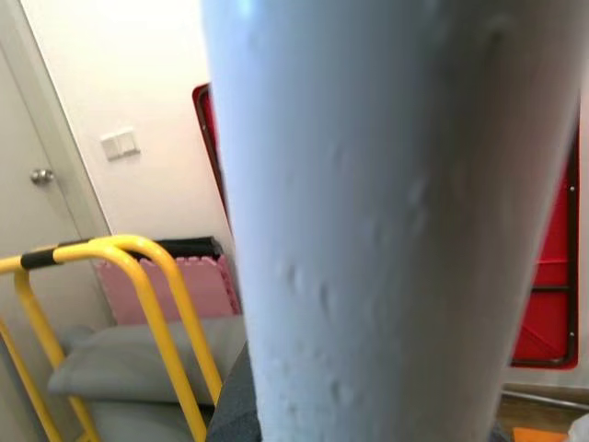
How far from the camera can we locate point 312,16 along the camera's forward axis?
0.041 m

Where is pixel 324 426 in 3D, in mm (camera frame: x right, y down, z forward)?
(5, 34, 60)

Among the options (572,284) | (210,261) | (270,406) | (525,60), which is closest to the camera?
(525,60)

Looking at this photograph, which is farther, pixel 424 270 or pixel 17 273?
pixel 17 273

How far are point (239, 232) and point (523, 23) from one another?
0.046 meters

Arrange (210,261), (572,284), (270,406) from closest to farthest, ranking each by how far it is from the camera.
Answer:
(270,406) < (572,284) < (210,261)

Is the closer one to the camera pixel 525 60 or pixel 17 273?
pixel 525 60

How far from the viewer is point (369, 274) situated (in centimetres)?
5.0

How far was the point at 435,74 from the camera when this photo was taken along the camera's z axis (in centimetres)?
4.1

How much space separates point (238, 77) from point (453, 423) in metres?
0.063

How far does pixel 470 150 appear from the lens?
0.146ft

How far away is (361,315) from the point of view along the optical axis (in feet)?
0.173

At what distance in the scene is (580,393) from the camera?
2.936 feet

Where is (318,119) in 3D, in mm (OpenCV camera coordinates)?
(3, -12, 45)

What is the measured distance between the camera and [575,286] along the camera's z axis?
30.62 inches

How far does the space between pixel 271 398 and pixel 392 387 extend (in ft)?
0.074

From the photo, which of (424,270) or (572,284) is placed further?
(572,284)

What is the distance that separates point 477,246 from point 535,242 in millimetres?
16

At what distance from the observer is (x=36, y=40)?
3.708 ft

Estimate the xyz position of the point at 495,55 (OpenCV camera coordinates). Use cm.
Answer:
(2.3, -1.8, 4.1)

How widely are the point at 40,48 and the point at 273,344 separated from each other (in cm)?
141.8

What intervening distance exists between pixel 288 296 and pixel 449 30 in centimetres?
4.0

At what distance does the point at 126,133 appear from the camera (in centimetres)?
112.1
